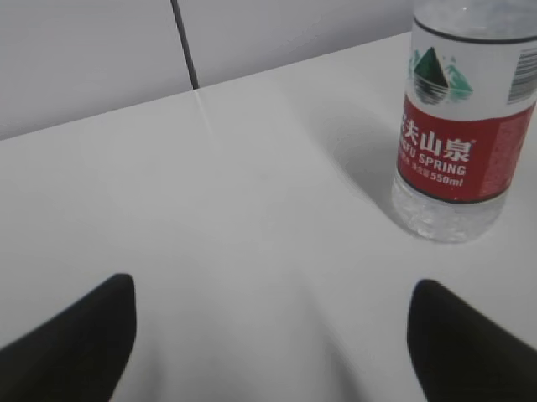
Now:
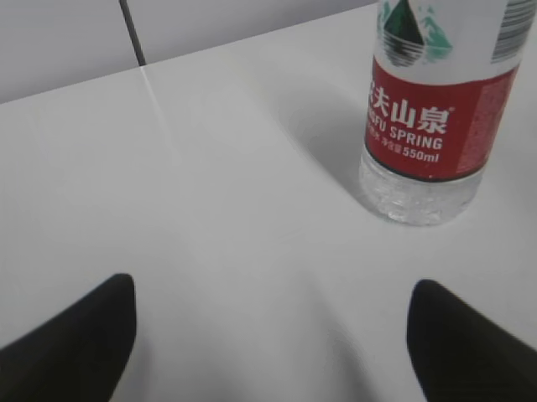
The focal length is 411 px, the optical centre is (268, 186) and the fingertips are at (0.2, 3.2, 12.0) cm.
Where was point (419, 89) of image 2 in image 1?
[444, 123]
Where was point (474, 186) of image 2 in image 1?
[497, 209]
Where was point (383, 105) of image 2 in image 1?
[413, 135]
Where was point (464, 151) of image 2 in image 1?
[485, 177]
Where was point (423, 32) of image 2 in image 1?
[447, 77]
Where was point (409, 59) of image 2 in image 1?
[436, 99]
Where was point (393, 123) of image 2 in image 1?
[421, 151]
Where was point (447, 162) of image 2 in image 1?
[470, 186]
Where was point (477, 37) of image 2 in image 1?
[494, 82]
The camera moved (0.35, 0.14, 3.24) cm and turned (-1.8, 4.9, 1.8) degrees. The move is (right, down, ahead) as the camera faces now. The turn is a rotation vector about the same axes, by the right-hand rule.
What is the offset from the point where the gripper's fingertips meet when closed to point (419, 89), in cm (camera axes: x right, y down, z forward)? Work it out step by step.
Match in image 1: (444, 123)
Lens distortion: small
With the camera's turn undone = (444, 123) rotated by (1.8, -4.9, -1.8) degrees = (402, 107)
Parallax in y = 107 − 89 = 18 px
Pixels from centre = 107 − 186 = -79 px
Depth = (focal length × move down − pixels from centre × move ahead) / parallax = (411 × 0.14 − (-79) × 3.24) / 18 = (57.54 − (-255.96)) / 18 = 313.5 / 18 = 17.4 cm
Right of the camera = (x − centre x) × depth / focal length = (419 − 268) × 17.4 / 411 = 6.4 cm
Down from the camera = (y − centre y) × depth / focal length = (89 − 186) × 17.4 / 411 = -4.1 cm
From the fingertips = (right, down, depth) − fingertips = (6.4, -4.1, 17.4) − (0.2, 3.2, 12.0) = (6.2, -7.3, 5.4) cm
Between the fingers? no
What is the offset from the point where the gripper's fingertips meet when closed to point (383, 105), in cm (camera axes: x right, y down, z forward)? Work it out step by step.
Match in image 1: (413, 135)
Lens distortion: small
With the camera's turn undone = (413, 135) rotated by (1.8, -4.9, -1.8) degrees = (373, 119)
Parallax in y = 119 − 105 = 14 px
Pixels from centre = 119 − 186 = -67 px
Depth = (focal length × move down − pixels from centre × move ahead) / parallax = (411 × 0.14 − (-67) × 3.24) / 14 = (57.54 − (-217.08)) / 14 = 274.62 / 14 = 19.6 cm
Right of the camera = (x − centre x) × depth / focal length = (383 − 268) × 19.6 / 411 = 5.5 cm
Down from the camera = (y − centre y) × depth / focal length = (105 − 186) × 19.6 / 411 = -3.9 cm
From the fingertips = (right, down, depth) − fingertips = (5.5, -3.9, 19.6) − (0.2, 3.2, 12.0) = (5.3, -7.1, 7.6) cm
Between the fingers? no
